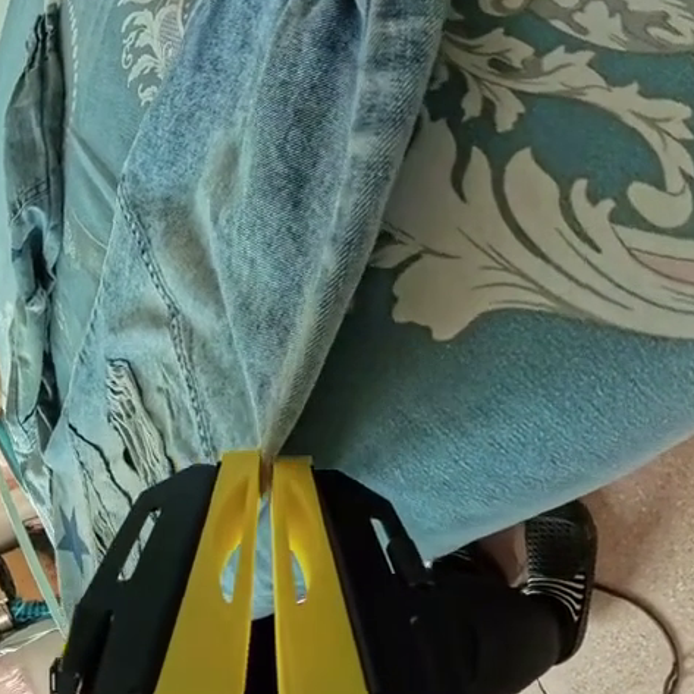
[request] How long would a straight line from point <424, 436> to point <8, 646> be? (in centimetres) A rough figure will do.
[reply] 293cm
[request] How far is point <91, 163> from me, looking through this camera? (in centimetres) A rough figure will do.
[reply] 31cm
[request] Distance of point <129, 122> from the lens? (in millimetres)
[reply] 258mm
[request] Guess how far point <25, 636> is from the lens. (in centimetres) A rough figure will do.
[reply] 155cm
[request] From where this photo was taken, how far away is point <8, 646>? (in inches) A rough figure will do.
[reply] 57in
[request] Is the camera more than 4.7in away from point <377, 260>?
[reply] yes
